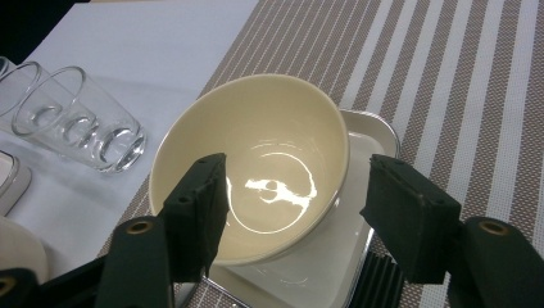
The striped mat at (462, 96) lies at roughly 20.8 cm from the camera.
The small square tray at (347, 256) lies at roughly 17.8 cm from the camera.
Pixel (331, 69) lies at roughly 26.0 cm from the camera.
Pixel (130, 244) lies at roughly 6.2 cm from the camera.
Pixel (309, 208) lies at roughly 19.0 cm from the camera.
Pixel (22, 86) lies at roughly 30.0 cm from the camera.
